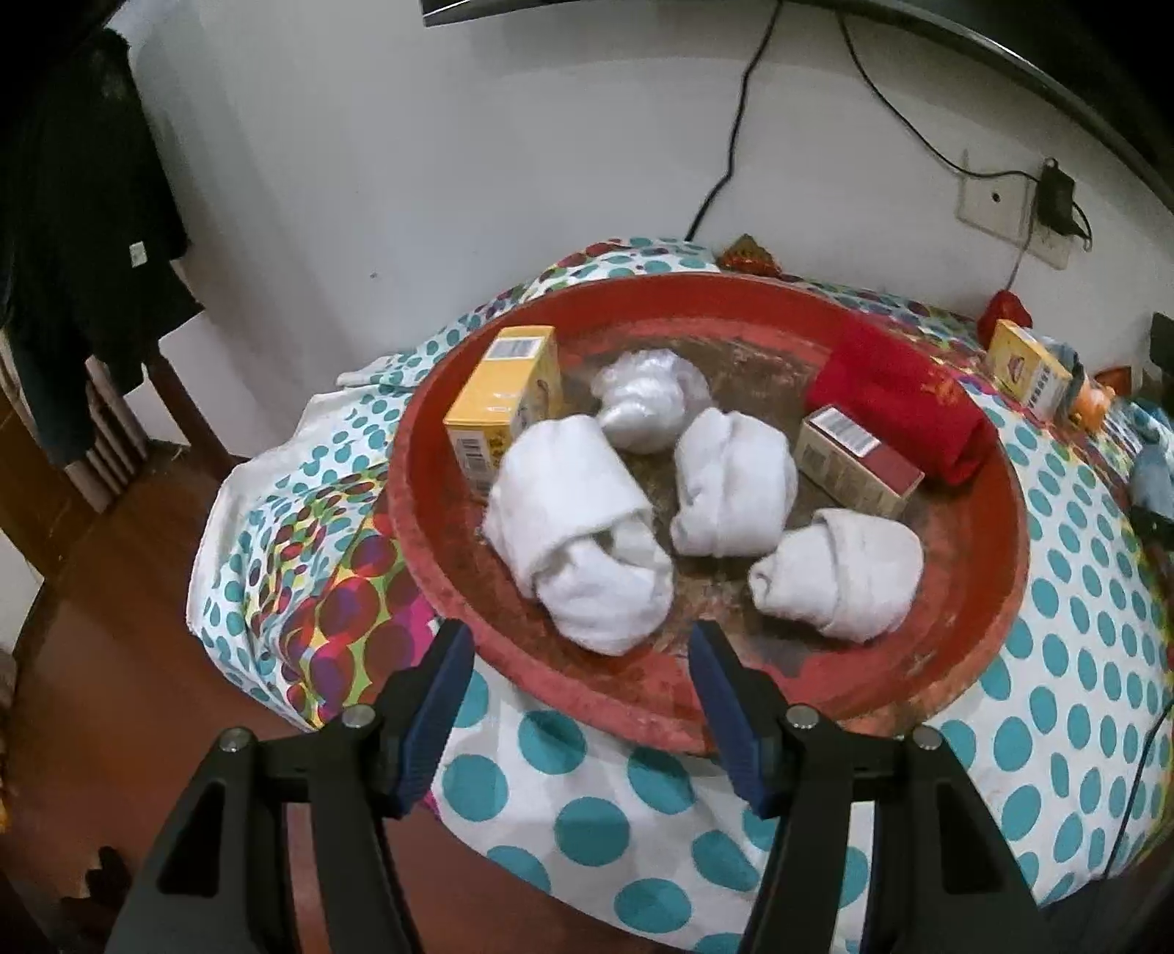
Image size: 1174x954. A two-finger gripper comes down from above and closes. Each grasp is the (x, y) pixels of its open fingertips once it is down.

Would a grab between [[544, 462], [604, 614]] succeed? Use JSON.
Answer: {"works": false, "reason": "slips"}

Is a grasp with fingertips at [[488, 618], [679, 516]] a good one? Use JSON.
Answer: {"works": false, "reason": "blocked"}

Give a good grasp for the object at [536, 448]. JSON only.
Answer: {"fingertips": [[484, 578], [666, 510]]}

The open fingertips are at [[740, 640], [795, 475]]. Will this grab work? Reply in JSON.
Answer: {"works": true}

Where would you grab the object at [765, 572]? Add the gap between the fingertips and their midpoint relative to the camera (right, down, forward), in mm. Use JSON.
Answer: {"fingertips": [[728, 630], [812, 493]], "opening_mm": 81, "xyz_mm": [79, 19, 165]}

